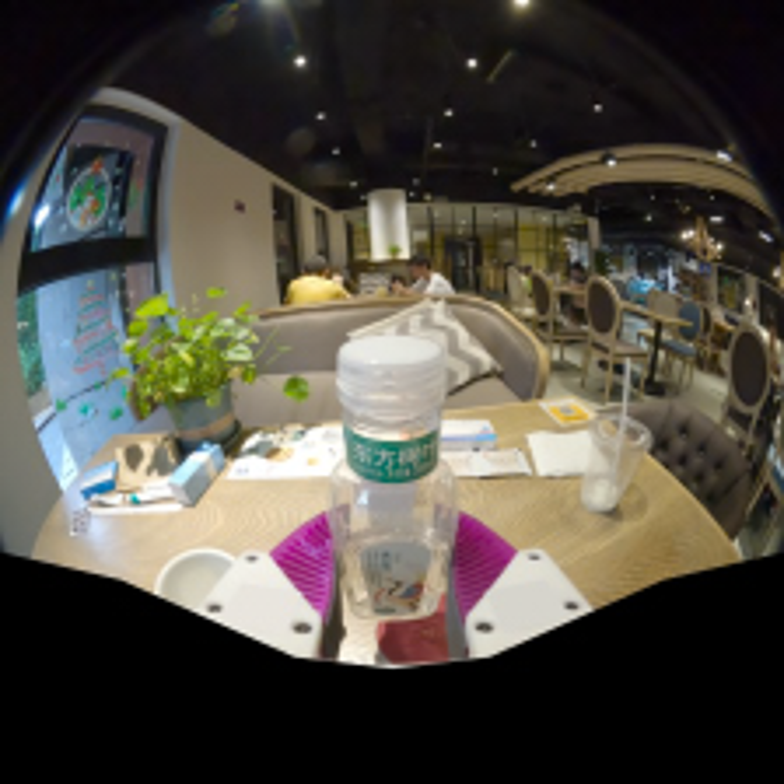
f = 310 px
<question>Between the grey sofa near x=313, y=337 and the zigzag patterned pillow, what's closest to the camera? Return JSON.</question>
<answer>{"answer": "zigzag patterned pillow"}</answer>
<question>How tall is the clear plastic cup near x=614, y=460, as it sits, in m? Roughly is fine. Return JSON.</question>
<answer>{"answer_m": 0.11}</answer>
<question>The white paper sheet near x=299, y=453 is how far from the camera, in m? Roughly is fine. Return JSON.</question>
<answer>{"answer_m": 0.48}</answer>
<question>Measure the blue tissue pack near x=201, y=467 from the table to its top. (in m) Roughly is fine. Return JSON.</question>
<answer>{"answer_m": 0.04}</answer>
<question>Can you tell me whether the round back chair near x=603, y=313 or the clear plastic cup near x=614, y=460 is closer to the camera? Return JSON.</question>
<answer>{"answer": "clear plastic cup"}</answer>
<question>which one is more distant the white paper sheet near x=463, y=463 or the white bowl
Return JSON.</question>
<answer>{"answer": "white paper sheet"}</answer>
